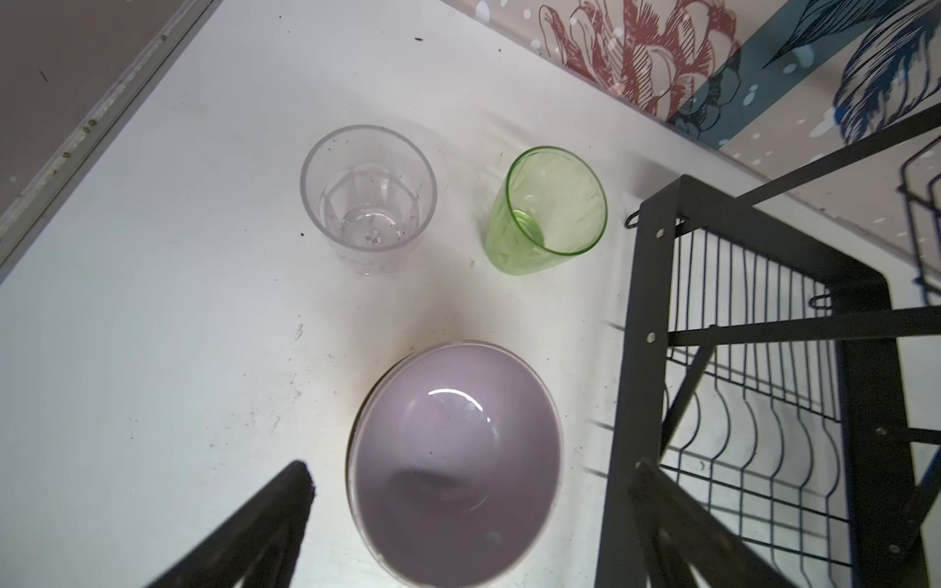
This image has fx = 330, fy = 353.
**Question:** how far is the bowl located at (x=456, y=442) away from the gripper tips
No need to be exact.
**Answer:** Distance is 16 centimeters.

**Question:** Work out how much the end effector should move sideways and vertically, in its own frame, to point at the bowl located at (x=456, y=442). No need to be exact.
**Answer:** It's 1 centimeter left and 11 centimeters down.

